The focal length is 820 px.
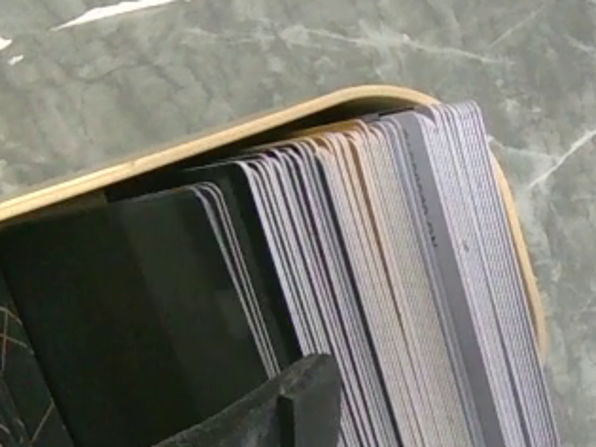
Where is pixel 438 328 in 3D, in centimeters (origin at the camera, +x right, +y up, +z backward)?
(2.9, -2.2, -17.2)

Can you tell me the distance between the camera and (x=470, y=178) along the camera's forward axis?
0.175 m

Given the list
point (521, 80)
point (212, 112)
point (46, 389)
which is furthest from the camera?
point (521, 80)

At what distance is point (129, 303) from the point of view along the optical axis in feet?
0.550

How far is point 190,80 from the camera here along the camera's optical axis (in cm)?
21.1

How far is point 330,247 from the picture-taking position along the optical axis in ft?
0.527

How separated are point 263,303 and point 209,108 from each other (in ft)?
0.235

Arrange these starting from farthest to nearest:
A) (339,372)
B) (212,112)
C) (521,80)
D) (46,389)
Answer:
1. (521,80)
2. (212,112)
3. (46,389)
4. (339,372)

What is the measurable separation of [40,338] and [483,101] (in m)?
0.141

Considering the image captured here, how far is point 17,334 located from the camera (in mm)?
184

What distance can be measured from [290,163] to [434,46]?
0.101m

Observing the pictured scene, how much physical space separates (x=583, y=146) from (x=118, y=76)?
0.151 m

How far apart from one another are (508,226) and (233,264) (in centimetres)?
6.3

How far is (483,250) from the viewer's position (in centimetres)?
17.7

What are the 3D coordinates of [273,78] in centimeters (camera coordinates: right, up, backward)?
(-0.5, 3.7, -22.1)

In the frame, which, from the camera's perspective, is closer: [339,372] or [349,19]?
[339,372]

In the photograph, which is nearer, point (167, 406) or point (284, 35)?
point (167, 406)

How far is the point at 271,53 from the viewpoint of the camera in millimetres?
220

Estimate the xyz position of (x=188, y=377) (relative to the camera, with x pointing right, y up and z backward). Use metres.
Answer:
(-0.020, -0.029, -0.165)

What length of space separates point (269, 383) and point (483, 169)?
7.4 cm

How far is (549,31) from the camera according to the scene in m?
0.262

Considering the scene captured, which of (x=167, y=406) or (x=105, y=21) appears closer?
(x=167, y=406)

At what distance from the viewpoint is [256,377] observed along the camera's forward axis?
159mm
